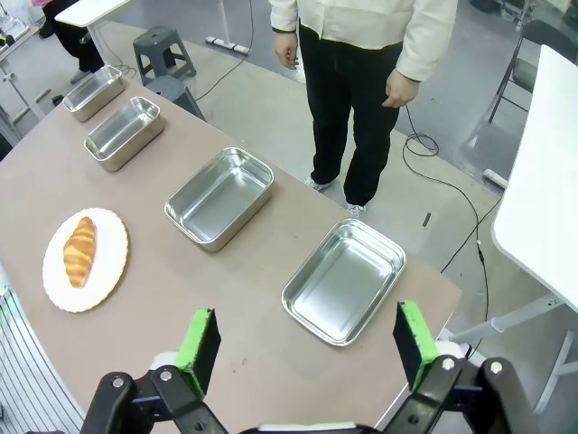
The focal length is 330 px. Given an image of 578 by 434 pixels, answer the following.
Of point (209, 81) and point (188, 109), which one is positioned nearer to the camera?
point (188, 109)

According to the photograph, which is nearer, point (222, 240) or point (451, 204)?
point (222, 240)

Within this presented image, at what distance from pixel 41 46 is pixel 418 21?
198.69 inches

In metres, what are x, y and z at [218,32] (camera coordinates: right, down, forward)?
(-0.658, -1.759, 2.592)

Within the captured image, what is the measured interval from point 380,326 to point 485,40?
329.3 cm

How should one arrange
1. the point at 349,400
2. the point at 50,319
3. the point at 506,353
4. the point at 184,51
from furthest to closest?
1. the point at 184,51
2. the point at 506,353
3. the point at 50,319
4. the point at 349,400

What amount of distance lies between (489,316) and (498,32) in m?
3.052

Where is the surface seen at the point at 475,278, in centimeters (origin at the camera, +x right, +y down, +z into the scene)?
(91.3, 27.2, 140.5)

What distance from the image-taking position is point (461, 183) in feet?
5.483

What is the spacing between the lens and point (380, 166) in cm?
130.1

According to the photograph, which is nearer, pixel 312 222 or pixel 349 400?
pixel 349 400

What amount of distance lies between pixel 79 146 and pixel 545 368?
6.794ft

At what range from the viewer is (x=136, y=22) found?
299.1 centimetres

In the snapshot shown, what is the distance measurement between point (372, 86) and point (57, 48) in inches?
168.88

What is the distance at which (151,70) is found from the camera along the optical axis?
2.328 metres

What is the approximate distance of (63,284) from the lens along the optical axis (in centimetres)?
53.1

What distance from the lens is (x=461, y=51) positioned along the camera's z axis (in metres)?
2.316

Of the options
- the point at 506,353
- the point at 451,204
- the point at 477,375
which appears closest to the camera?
the point at 477,375

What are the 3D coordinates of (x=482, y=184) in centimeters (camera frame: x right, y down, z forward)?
(112.4, -22.4, 165.7)

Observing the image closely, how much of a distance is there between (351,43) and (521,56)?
9.213ft

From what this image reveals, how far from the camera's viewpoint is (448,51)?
90.65 inches

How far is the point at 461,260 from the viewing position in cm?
145.8

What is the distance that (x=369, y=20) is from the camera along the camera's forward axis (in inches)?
26.77
